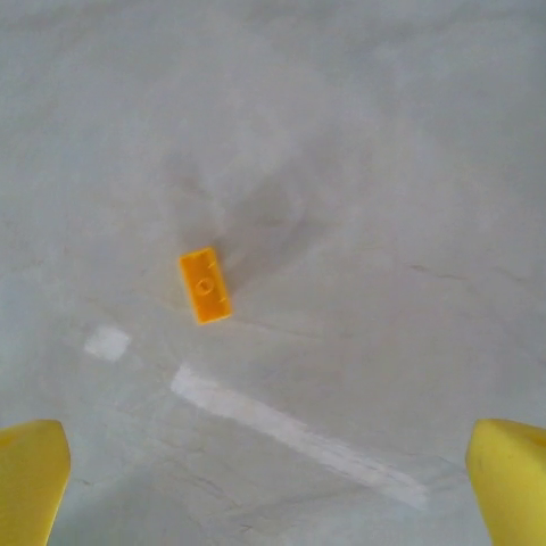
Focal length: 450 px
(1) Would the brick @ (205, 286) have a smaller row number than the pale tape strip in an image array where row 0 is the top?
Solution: yes
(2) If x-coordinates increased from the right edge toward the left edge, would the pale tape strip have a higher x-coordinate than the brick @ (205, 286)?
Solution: no
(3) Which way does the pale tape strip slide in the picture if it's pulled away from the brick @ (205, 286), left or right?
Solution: right
